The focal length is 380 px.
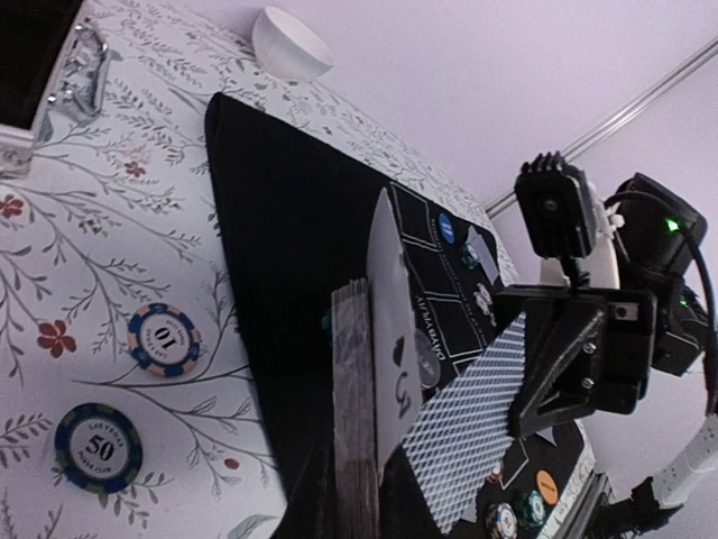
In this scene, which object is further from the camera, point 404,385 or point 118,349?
point 118,349

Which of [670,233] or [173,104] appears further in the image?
[173,104]

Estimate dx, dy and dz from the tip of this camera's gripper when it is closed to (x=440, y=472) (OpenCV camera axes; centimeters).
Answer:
(2.7, 1.5, 1.5)

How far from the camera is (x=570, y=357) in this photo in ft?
0.518

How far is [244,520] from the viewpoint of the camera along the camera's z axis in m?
0.151

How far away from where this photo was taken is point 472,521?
0.257m

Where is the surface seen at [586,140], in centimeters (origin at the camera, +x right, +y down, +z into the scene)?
(59.5, -31.9, 83.0)

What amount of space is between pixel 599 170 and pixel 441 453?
38.12 inches

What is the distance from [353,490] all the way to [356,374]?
2.7cm

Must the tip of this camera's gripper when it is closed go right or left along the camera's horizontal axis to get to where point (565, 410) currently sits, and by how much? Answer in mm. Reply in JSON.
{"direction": "right", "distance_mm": 105}

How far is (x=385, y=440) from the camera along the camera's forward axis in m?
0.072

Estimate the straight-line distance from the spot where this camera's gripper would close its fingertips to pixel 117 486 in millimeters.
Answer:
109

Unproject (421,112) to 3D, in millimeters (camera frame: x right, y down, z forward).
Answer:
(122, -283, 669)

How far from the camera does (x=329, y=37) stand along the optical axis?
0.495 metres

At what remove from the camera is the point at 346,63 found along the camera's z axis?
0.541 meters

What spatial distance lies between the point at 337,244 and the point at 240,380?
6.56 inches

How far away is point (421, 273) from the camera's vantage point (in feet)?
1.433

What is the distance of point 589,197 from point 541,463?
40.1cm

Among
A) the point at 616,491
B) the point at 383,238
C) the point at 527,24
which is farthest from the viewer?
the point at 616,491

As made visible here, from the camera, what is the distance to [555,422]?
16.0 centimetres

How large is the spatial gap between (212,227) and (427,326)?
0.237 m

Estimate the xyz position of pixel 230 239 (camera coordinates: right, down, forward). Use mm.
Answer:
(-82, -17, 243)

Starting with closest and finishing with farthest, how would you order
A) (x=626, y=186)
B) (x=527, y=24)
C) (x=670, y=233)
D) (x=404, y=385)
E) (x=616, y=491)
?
(x=404, y=385) → (x=670, y=233) → (x=626, y=186) → (x=527, y=24) → (x=616, y=491)

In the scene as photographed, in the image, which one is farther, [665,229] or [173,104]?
[173,104]

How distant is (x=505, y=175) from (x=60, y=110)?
926 mm

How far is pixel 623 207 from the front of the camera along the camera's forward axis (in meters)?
0.220

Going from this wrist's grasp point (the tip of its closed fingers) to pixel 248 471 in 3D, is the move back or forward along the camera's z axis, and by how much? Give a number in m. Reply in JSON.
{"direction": "forward", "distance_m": 0.076}
